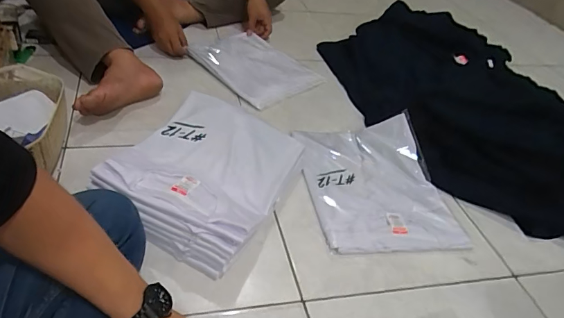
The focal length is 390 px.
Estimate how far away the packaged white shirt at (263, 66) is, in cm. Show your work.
Opposite edges: (188, 47), (322, 80)
Physical size ≈ 39.2 cm
Size in the image = √((322 - 188)² + (80 - 47)²) = 138 px
Distance from the camera = focal length × physical size / size in the image = 390 × 39.2 / 138 = 110.8 cm
